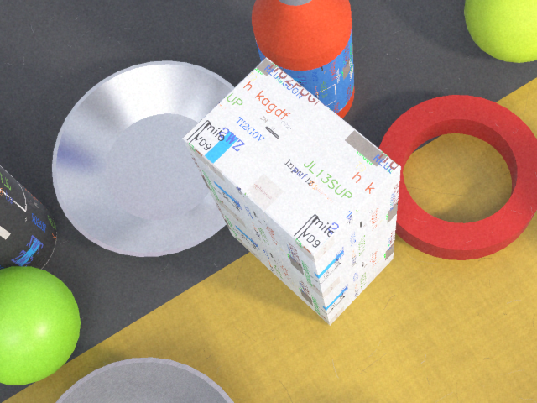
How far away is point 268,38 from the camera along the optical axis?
0.514m

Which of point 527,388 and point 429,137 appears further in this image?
point 429,137

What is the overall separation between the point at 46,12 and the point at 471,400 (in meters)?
0.442

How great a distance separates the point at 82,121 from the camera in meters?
0.615

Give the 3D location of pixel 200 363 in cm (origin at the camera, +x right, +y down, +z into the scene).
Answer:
(-4.6, 11.0, 56.2)

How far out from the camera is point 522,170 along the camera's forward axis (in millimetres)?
557

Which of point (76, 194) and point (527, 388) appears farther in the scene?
point (76, 194)

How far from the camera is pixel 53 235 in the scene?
595 millimetres

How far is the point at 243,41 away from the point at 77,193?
173 mm

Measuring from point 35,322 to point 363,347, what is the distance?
21.2 centimetres

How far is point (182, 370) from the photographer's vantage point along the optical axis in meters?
0.522

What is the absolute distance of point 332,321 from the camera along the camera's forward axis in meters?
0.559

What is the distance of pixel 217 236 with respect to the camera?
0.592 metres

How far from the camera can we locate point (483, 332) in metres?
0.547

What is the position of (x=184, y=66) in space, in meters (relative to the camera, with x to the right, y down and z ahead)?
(-0.062, -0.100, 0.615)

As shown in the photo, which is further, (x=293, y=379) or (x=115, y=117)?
(x=115, y=117)

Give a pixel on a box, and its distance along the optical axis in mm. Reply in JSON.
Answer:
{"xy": [299, 188], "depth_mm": 417}

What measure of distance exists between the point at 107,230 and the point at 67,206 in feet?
0.109
